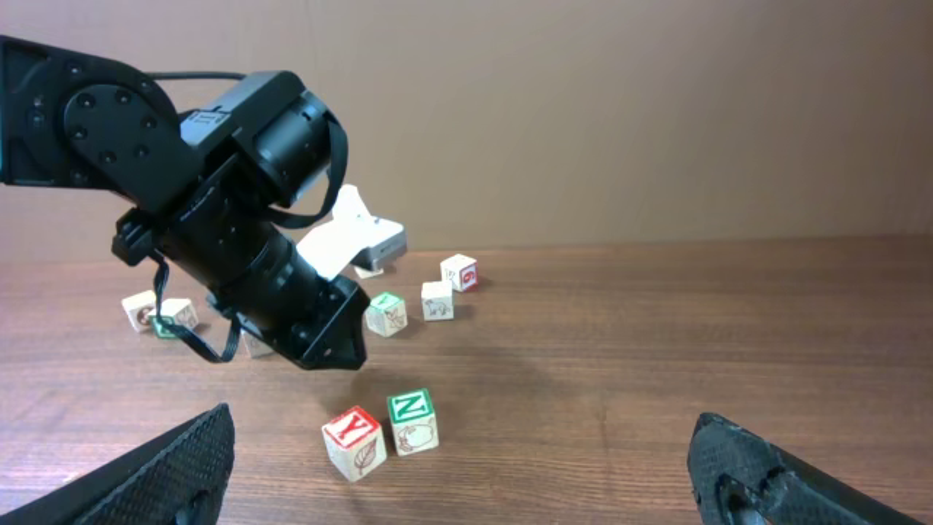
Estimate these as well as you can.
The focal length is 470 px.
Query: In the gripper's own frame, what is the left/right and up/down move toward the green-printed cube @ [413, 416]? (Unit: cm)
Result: 3.4 cm to the left / 15.9 cm down
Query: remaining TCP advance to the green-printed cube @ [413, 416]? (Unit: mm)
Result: About 178 mm
